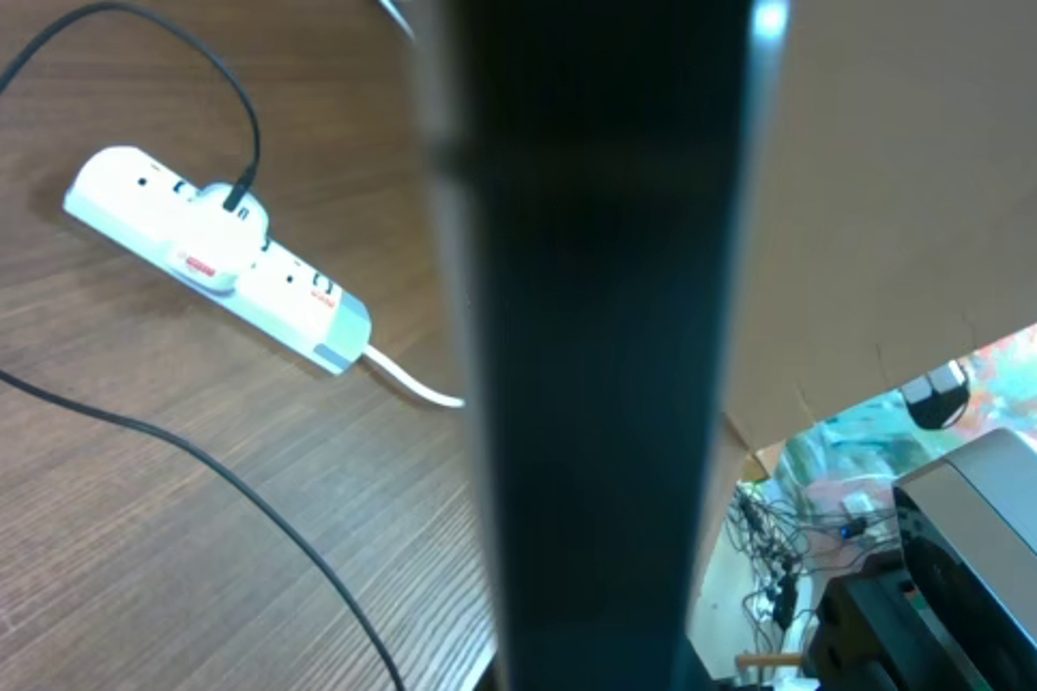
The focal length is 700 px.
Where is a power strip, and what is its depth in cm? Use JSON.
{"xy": [132, 196], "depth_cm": 44.6}
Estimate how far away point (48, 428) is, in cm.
38.1
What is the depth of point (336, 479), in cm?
50.2
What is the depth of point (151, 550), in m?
0.394
